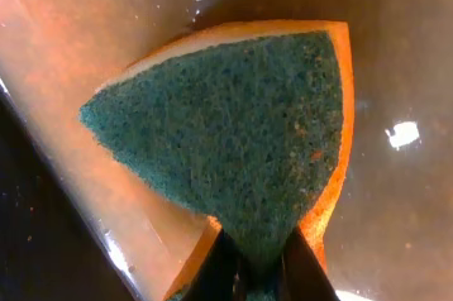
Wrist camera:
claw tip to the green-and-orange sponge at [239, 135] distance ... 3.1 centimetres
